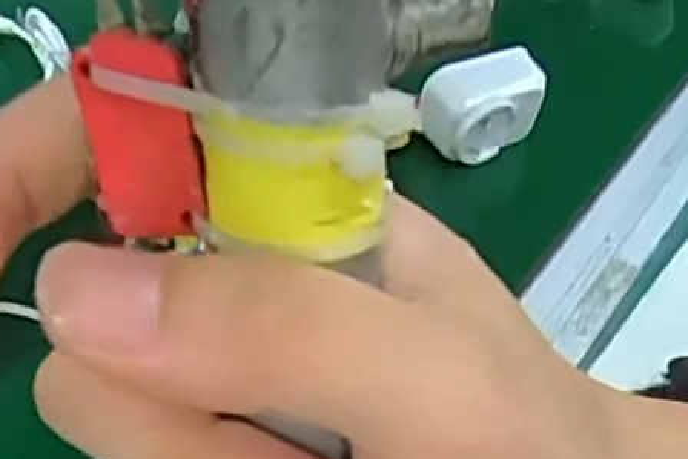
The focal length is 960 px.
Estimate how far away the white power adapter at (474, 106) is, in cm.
50.5
